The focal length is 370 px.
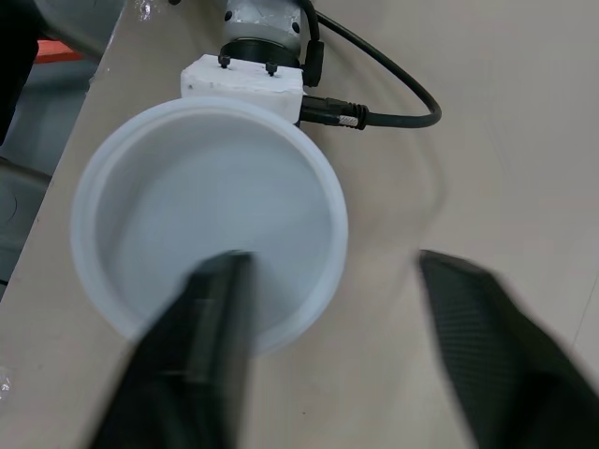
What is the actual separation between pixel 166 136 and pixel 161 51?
0.187 metres

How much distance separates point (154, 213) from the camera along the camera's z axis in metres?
0.098

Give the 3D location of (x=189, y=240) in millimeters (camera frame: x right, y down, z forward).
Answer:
(-31, 4, 102)

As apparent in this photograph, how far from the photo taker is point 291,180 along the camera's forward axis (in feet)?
0.326

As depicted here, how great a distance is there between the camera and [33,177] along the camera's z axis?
37.9cm

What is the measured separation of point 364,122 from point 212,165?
8.7 centimetres

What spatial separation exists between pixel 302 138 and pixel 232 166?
2.3 cm

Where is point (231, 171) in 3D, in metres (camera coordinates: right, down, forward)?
(-0.019, -0.015, 0.100)

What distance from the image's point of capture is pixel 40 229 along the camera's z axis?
23.4 cm

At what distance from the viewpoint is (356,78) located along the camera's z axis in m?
0.242

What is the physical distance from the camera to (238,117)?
0.288ft

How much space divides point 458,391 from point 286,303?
0.046m

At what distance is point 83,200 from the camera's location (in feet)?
0.262

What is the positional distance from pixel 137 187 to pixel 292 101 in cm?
7.5

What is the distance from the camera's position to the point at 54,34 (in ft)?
1.214

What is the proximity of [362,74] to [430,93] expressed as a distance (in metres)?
0.047

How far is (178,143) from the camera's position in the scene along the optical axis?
91mm

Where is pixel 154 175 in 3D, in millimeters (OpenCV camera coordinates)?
(-38, -13, 95)

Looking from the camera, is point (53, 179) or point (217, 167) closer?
point (217, 167)
